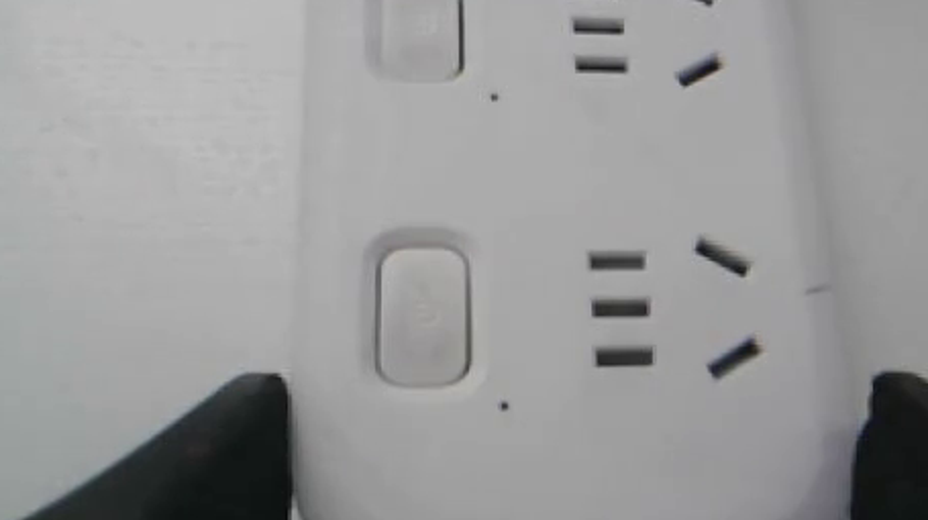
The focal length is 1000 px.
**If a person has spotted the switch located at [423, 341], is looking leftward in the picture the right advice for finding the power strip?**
no

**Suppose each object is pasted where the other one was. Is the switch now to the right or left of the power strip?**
right

